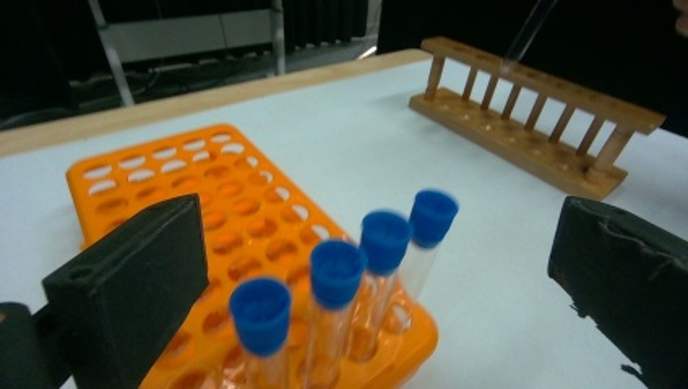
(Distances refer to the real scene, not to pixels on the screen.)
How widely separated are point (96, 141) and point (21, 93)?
1.514m

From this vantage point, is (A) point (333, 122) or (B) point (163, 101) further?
(B) point (163, 101)

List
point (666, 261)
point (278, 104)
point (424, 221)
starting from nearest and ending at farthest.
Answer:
1. point (666, 261)
2. point (424, 221)
3. point (278, 104)

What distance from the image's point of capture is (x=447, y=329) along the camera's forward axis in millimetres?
221

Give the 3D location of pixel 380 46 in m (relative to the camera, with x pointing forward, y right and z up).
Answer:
(1.585, 0.171, 0.671)

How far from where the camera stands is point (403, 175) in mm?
344

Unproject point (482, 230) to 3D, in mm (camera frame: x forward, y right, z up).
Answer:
(293, 117, -31)

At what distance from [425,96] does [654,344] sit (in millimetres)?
414

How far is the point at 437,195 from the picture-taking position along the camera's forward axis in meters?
0.133

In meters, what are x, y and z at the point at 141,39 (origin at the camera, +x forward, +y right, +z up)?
(1.466, -0.844, 0.652)

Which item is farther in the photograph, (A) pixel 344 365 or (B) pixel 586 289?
(A) pixel 344 365

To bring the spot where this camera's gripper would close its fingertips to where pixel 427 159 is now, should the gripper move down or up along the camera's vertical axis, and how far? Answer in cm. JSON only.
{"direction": "up", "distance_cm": 4.3}

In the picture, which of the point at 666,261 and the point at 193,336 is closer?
the point at 666,261

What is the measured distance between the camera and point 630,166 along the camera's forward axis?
0.391m

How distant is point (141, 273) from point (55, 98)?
1767mm

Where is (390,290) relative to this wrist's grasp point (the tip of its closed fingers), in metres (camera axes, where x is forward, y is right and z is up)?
(0.017, 0.007, -0.029)

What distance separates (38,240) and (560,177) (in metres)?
0.444

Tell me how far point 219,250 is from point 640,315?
183 mm

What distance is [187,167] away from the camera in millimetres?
253

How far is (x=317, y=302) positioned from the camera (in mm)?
108

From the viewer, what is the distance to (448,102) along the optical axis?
1.462ft

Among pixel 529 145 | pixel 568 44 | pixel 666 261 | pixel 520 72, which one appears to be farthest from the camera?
pixel 568 44

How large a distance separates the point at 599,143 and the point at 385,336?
1.341ft

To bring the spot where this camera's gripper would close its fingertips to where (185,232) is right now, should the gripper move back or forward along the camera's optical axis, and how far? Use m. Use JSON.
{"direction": "back", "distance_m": 0.034}

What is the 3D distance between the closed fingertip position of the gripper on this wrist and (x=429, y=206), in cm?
2.7

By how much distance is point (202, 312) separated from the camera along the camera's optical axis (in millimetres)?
166

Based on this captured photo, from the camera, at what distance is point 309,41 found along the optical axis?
2392 mm
